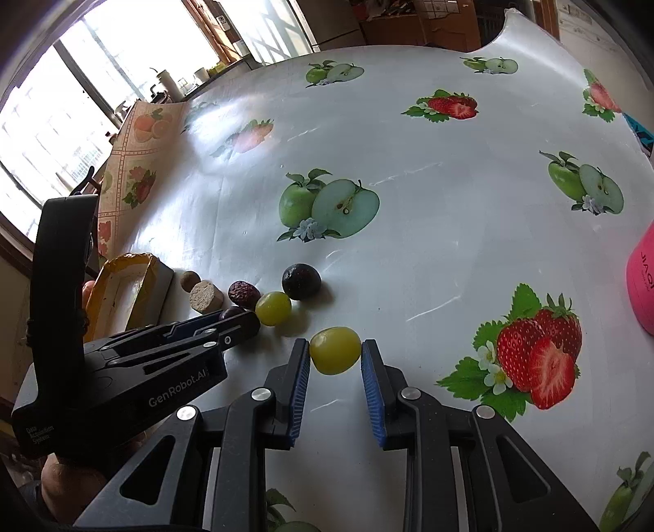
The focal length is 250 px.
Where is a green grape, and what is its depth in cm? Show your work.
Position in the image: (273, 307)
Opposite edges: (258, 317), (289, 298)
Size in pixels = √((289 − 258)² + (317 − 298)²) = 36 px
True size ≈ 2.6 cm
Distance from the camera = focal length × true size ÷ size in pixels = 250 × 2.6 ÷ 36 = 18.1 cm
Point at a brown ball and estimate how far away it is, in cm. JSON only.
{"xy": [189, 279], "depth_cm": 22.0}
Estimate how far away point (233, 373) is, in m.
0.175
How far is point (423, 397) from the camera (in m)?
0.076
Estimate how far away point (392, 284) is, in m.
0.163
